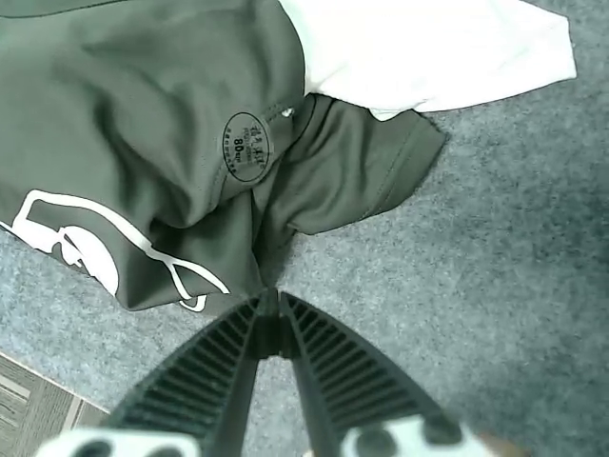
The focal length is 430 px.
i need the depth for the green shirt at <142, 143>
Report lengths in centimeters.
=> 19.3
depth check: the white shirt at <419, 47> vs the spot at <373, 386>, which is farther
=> white shirt at <419, 47>
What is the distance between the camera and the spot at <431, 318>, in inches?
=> 9.4
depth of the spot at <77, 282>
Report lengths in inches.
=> 11.1
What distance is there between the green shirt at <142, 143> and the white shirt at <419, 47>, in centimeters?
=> 14.1
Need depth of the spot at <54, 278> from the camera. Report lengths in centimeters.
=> 28.5
